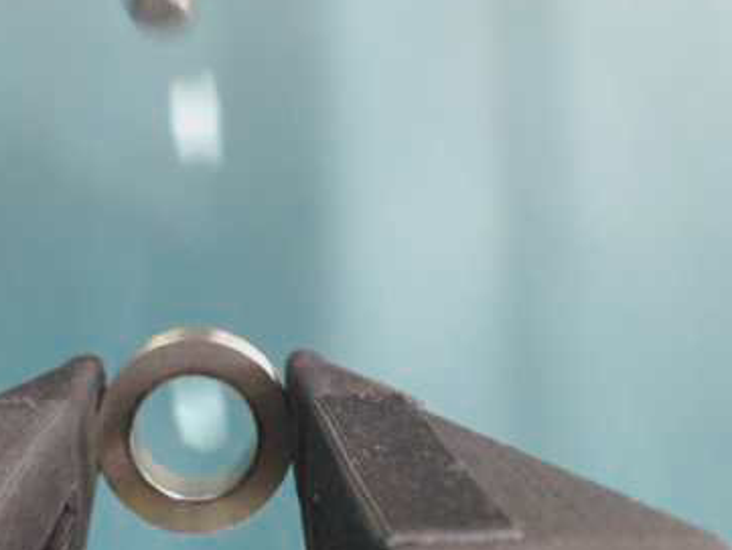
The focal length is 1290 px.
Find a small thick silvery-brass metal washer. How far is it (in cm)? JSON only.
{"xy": [175, 502], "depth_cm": 15.6}
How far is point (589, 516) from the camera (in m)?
0.105
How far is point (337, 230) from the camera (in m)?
0.335
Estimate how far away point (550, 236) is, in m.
0.336
